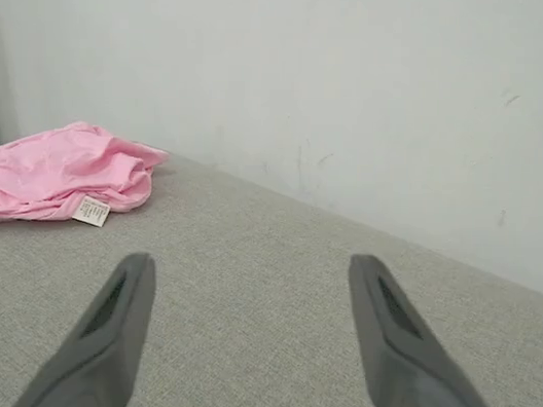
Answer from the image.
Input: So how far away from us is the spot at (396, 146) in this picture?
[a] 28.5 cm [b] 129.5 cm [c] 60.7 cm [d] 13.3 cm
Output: [c] 60.7 cm
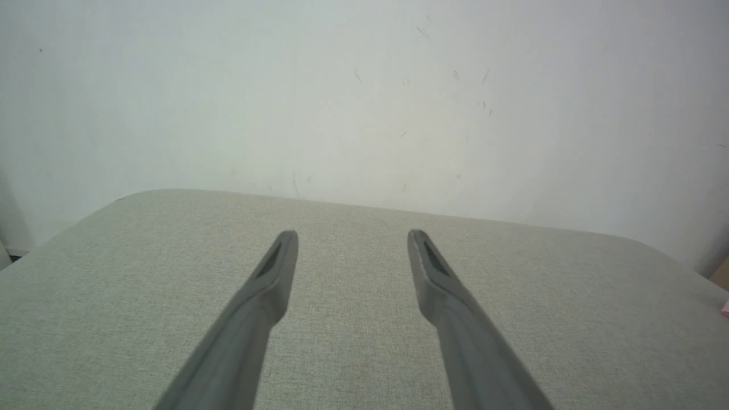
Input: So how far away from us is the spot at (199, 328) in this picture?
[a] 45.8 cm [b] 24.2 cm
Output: [b] 24.2 cm
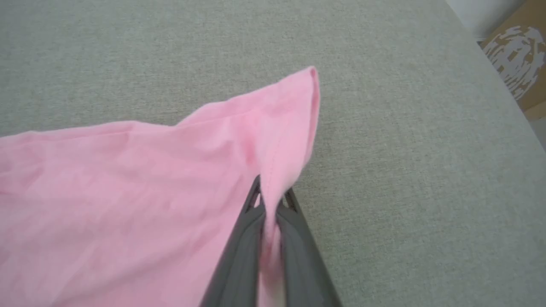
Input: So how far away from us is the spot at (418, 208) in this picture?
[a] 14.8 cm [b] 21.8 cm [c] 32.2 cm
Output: [a] 14.8 cm
